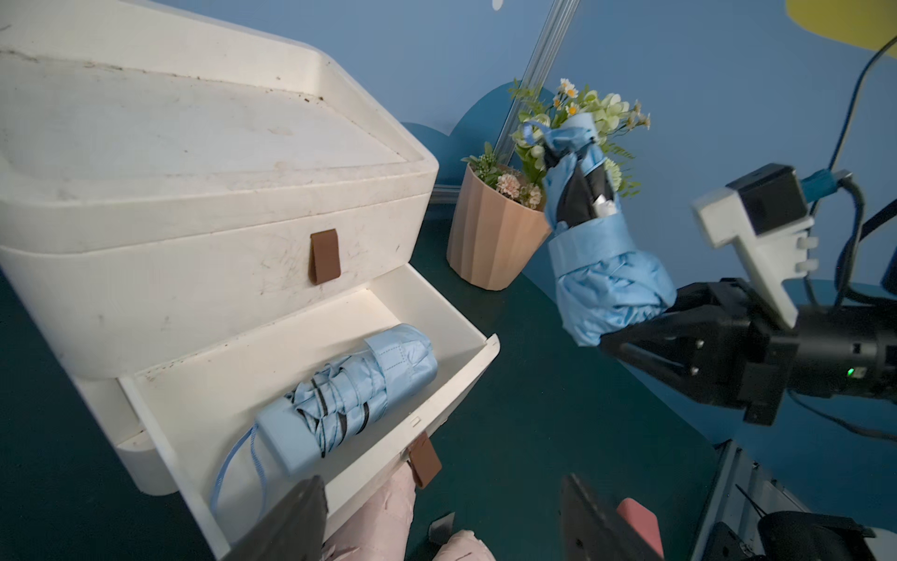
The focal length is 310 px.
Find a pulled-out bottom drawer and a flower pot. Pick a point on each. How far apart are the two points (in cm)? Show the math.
Pulled-out bottom drawer: at (197, 400), depth ≈ 23.8 cm
Flower pot: at (500, 230), depth ≈ 53.0 cm
Offset across the image ≈ 33.4 cm
Depth offset = 53.0 − 23.8 = 29.2 cm
Straight-line distance = √(offset across the image² + depth offset²) = √(33.4² + 29.2²) = 44.4 cm
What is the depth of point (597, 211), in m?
0.24
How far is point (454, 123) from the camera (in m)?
0.65
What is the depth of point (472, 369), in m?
0.27
